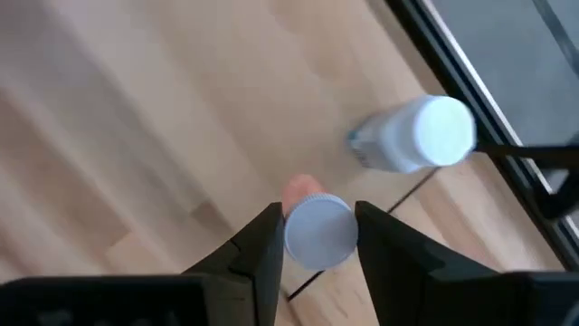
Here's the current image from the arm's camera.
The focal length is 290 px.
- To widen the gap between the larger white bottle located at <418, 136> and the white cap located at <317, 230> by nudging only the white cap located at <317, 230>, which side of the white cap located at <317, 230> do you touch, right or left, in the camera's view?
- right
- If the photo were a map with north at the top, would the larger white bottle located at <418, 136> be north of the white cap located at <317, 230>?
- yes
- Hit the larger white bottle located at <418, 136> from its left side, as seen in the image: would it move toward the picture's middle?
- no
